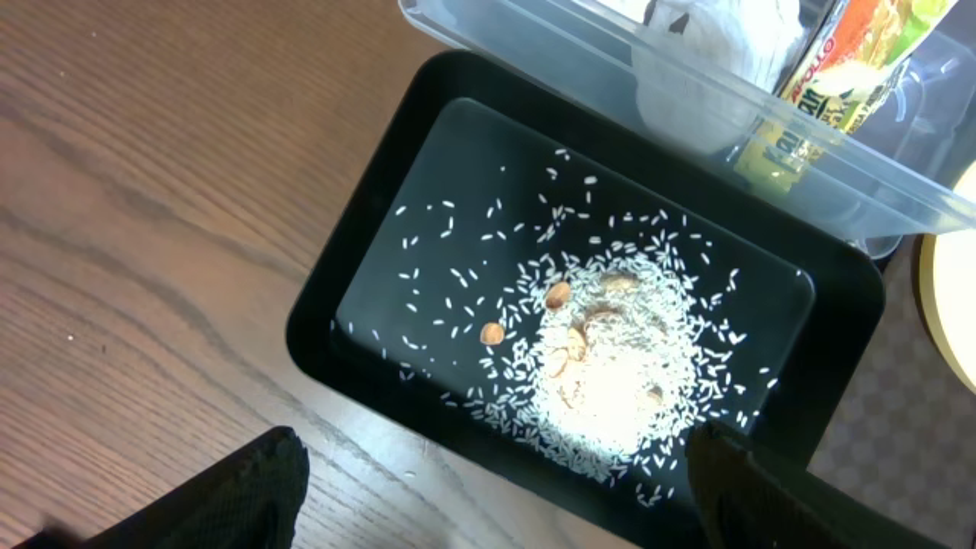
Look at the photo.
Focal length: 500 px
What is the two-direction offset between the gripper axis and the black tray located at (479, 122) in mm? Answer in a sentence.

To center the black tray on the tool axis, the gripper moves 7 millimeters left and 25 millimeters up.

how far do the fingers have to go forward to get to the black tray
(in mm) Answer in a sentence.

Ignoring sideways offset, the black tray is ahead of the fingertips along the tool axis by 230 millimeters.

